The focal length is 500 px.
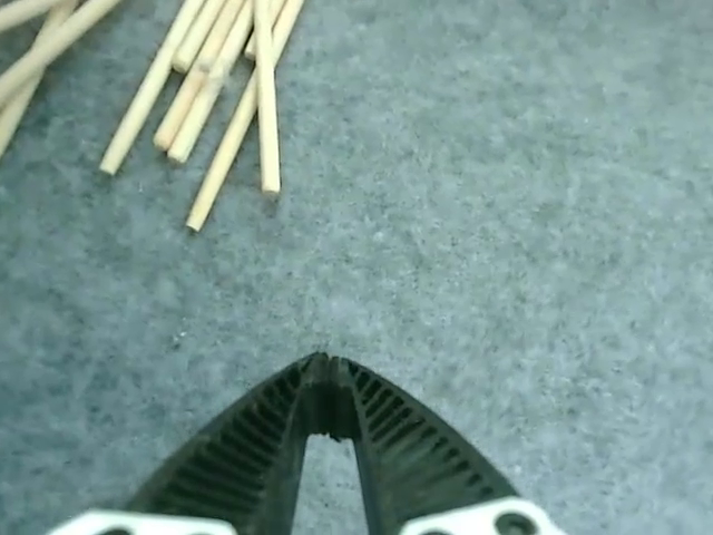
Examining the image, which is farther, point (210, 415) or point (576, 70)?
point (576, 70)

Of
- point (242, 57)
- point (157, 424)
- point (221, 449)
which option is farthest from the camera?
point (242, 57)

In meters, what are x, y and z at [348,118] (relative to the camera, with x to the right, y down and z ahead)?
(-0.007, -0.053, 0.177)

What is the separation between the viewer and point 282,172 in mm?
168

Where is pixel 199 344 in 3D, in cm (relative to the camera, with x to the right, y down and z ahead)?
(-5.0, 2.3, 15.0)

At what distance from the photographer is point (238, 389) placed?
149mm

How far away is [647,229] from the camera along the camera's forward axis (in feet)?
0.611

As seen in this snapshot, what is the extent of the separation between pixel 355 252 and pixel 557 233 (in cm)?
7.3

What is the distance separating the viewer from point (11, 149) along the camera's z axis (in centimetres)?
15.4

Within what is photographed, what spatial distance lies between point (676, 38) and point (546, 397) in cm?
16.6

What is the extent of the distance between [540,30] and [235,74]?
0.122 metres

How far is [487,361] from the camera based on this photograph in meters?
0.164

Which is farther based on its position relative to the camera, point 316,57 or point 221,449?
point 316,57

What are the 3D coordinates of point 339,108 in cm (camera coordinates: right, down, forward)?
(-1.1, -5.6, 17.8)

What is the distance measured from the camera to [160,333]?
149 mm

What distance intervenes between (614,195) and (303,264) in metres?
0.118

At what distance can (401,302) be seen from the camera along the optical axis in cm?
16.4

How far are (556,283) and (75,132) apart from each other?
16.6 centimetres

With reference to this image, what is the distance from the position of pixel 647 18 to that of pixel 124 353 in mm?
241

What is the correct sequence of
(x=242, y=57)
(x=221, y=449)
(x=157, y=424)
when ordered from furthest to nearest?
(x=242, y=57), (x=157, y=424), (x=221, y=449)

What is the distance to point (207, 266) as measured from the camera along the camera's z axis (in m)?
0.156

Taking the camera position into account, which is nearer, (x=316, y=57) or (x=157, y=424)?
(x=157, y=424)

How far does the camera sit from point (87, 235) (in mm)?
152
